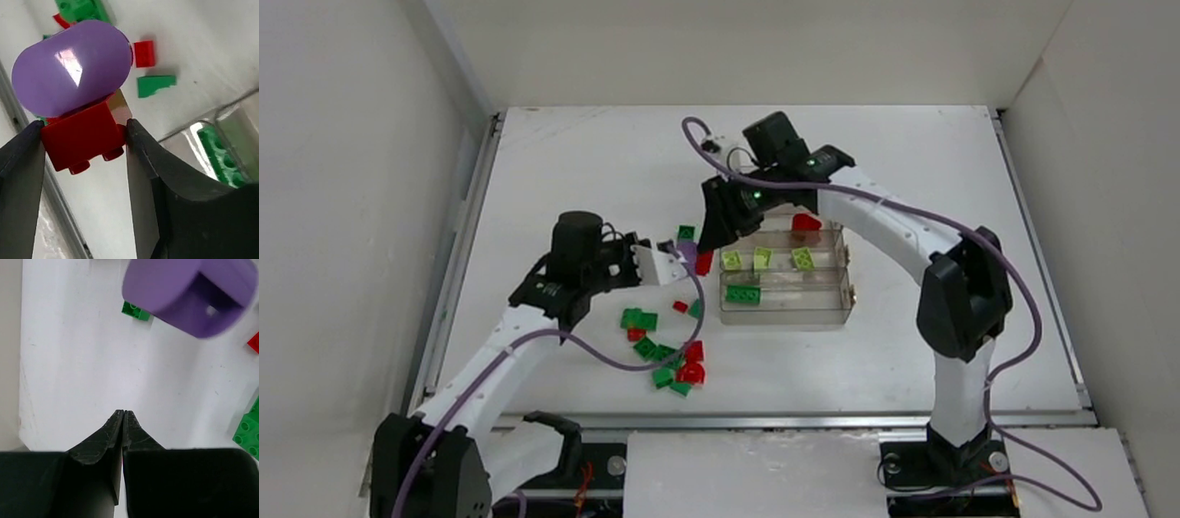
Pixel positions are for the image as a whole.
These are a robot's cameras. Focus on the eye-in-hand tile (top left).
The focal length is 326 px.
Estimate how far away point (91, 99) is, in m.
0.16
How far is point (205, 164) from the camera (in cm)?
28.4
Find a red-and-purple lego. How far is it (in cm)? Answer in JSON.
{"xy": [82, 146], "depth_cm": 13.7}
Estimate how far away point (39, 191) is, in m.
0.12
